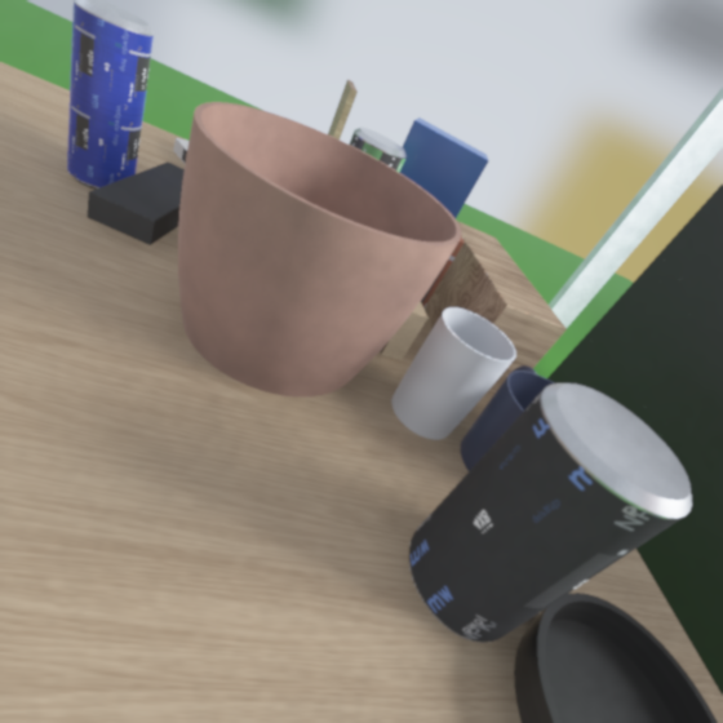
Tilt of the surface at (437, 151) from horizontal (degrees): 90
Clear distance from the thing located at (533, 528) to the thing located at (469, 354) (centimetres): 7
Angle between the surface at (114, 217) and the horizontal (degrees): 90
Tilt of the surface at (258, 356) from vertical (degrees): 12
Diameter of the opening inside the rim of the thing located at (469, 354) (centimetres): 5
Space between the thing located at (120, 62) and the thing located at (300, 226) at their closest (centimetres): 12
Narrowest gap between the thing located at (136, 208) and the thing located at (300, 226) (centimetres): 5
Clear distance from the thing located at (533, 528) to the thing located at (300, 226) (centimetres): 9
